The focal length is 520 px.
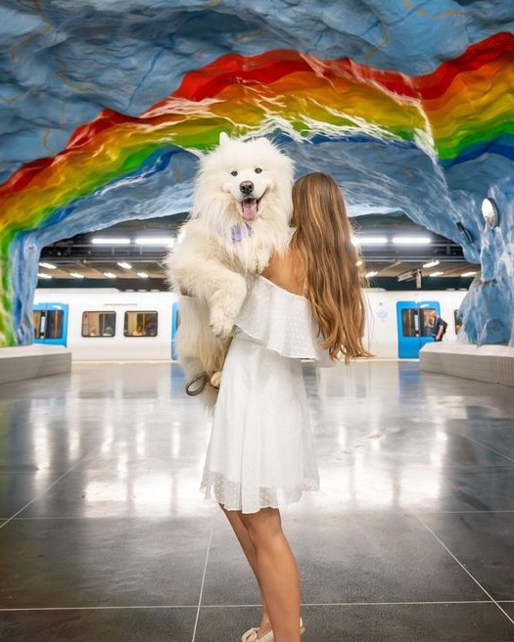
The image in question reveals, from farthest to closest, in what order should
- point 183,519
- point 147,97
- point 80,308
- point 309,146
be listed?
point 80,308, point 309,146, point 147,97, point 183,519

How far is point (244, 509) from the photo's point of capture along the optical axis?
1.27 m

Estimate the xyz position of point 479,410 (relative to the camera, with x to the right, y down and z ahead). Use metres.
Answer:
(2.48, 1.00, 5.83)

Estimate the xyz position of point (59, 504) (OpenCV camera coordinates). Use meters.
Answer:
(-1.03, 0.95, 2.73)

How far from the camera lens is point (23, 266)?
10809 millimetres

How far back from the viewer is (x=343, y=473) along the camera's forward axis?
3.24 metres

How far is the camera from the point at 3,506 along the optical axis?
2720mm

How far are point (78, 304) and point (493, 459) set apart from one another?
16.0 metres

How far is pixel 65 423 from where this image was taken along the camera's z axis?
523 cm

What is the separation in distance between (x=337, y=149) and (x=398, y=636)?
7870mm

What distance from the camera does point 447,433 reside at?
177 inches

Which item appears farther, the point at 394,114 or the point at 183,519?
the point at 394,114

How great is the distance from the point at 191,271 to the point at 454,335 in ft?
59.7

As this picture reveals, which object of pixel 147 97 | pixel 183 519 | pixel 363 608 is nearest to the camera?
pixel 363 608

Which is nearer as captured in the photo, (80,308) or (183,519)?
(183,519)

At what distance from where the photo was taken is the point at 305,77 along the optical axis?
6.58 metres

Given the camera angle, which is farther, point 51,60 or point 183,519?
point 51,60

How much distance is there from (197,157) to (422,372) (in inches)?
278

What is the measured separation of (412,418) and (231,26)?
4522 millimetres

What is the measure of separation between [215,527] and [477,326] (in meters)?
9.26

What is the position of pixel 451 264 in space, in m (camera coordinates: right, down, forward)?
(6.96, -2.01, 18.70)

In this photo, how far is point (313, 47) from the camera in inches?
224

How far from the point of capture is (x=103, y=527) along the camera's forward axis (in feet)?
7.91
